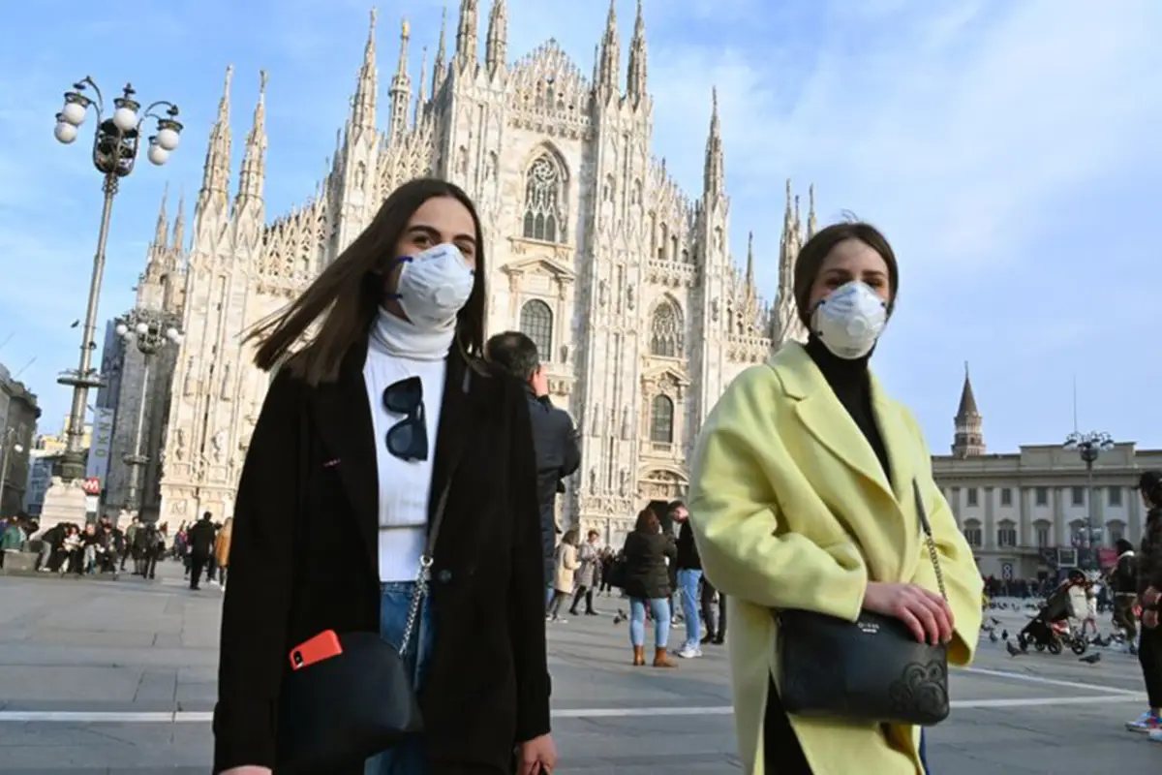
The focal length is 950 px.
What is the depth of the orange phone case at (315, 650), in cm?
164.2
